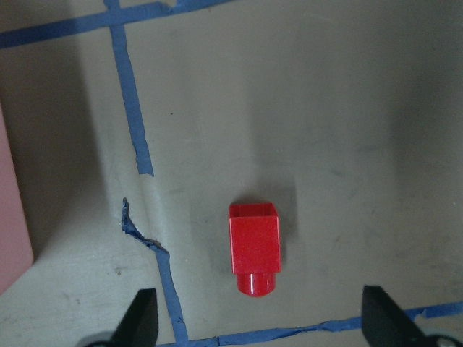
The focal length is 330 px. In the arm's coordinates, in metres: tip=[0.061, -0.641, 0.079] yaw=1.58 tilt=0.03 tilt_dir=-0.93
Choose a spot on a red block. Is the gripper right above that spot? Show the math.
Red block: pixel (255, 227)
Going straight down, the gripper lands at: (254, 258)
Error right in the picture ≈ 0.000 m
Error up in the picture ≈ 0.020 m
Picture right, in the arm's axes = (cos(yaw), sin(yaw)) = (cos(1.58), sin(1.58)) = (-0.009, 1.000)
Picture up, in the arm's axes = (-sin(yaw), cos(yaw)) = (-1.000, -0.009)
Move = error right * picture right + error up * picture up = 0.000 * (-0.009, 1.000) + 0.020 * (-1.000, -0.009) = (-0.020, 0.000) m
Target = tip + move = (0.061, -0.641) + (-0.020, 0.000) = (0.041, -0.641) m
Length of the move = sqrt((-0.020)^2 + 0.000^2) = 0.02000 m
Lined up (within 0.02 m)? 0.02000 >= 0.02, so no
